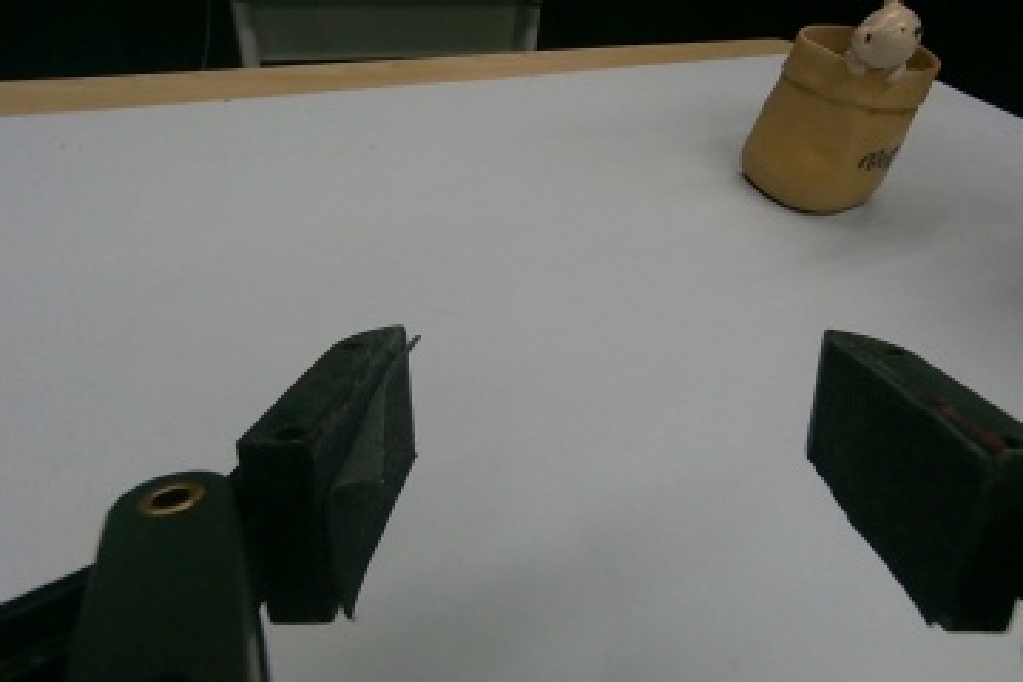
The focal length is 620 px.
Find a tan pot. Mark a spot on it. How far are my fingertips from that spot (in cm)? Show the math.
Where the fingertips would meet: pixel (604, 382), depth ~ 11.4 cm
Tan pot: pixel (834, 120), depth ~ 30.5 cm
Forward = object depth - fingertip depth = 30.5 - 11.4 = 19.1 cm
Right of the fingertips ~ 13.1 cm
Down from the fingertips ~ -11.7 cm
Total distance = sqrt(forward**2 + right**2 + down**2) = sqrt(19.1**2 + 13.1**2 + (-11.7)**2) = 25.9 cm
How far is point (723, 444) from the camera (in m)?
0.208
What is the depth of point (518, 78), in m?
0.434
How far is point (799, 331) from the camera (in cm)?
26.1
